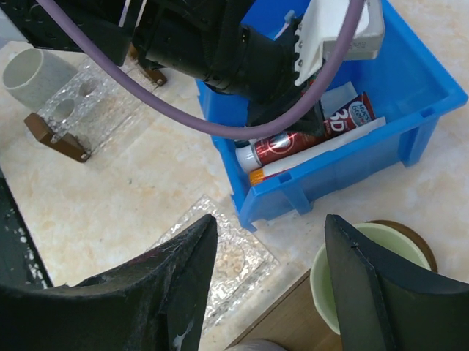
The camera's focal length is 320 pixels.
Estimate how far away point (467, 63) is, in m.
0.40
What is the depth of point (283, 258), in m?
0.37
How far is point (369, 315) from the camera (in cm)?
8.1
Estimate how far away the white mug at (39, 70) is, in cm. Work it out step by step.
Physical size ≈ 8.6 cm
Edge pixels: (13, 97), (54, 55)
Apparent size = √((54 − 13)² + (97 − 55)²) = 59 px
Distance = focal length × physical size / apparent size = 320 × 8.6 / 59 = 46.6 cm
